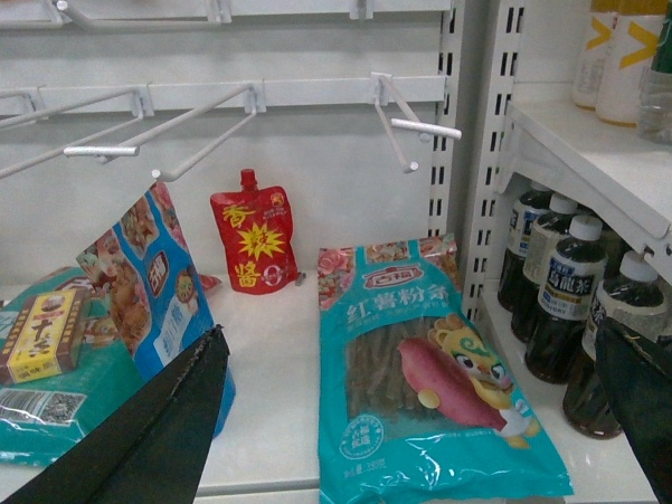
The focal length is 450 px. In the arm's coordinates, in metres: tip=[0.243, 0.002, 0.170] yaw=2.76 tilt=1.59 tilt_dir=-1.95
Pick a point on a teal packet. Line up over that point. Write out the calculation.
Teal packet: pixel (48, 414)
Going straight down, the gripper lands: below the picture
Error right in the picture: about -0.288 m
Error up in the picture: about 0.188 m
Picture right, in the arm's axes = (cos(yaw), sin(yaw)) = (cos(2.76), sin(2.76)) = (-0.928, 0.372)
Picture up, in the arm's axes = (-sin(yaw), cos(yaw)) = (-0.372, -0.928)
Move = error right * picture right + error up * picture up = -0.288 * (-0.928, 0.372) + 0.188 * (-0.372, -0.928) = (0.197, -0.282) m
Goal = tip + move = (0.243, 0.002) + (0.197, -0.282) = (0.440, -0.280) m
Distance to move = sqrt(0.197^2 + (-0.282)^2) = 0.344 m
Lined up already (within 0.02 m)? 0.344 >= 0.02, so no
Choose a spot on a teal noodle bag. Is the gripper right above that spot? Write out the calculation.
Teal noodle bag: pixel (428, 419)
Going straight down, the gripper lands: below the picture
Error right in the picture: about 0.041 m
Error up in the picture: about 0.189 m
Picture right, in the arm's axes = (cos(yaw), sin(yaw)) = (cos(2.76), sin(2.76)) = (-0.928, 0.372)
Picture up, in the arm's axes = (-sin(yaw), cos(yaw)) = (-0.372, -0.928)
Move = error right * picture right + error up * picture up = 0.041 * (-0.928, 0.372) + 0.189 * (-0.372, -0.928) = (-0.108, -0.160) m
Goal = tip + move = (0.243, 0.002) + (-0.108, -0.160) = (0.135, -0.158) m
Distance to move = sqrt((-0.108)^2 + (-0.160)^2) = 0.193 m
Lined up (within 0.02 m)? 0.193 >= 0.02, so no
